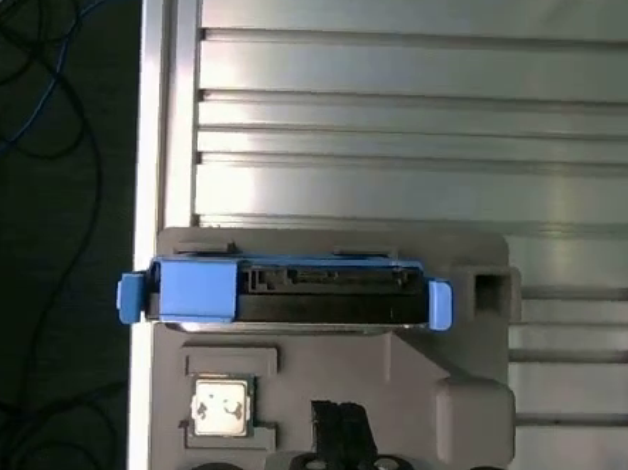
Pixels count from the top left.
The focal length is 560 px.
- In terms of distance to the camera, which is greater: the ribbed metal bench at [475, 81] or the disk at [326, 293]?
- the ribbed metal bench
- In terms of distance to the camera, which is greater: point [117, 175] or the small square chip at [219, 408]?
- point [117, 175]
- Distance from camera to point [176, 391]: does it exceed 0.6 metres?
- no
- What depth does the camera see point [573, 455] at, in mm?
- about 361 millimetres
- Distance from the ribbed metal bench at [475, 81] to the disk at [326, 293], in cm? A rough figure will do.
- about 22 centimetres
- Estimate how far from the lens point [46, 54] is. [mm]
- about 1099 millimetres
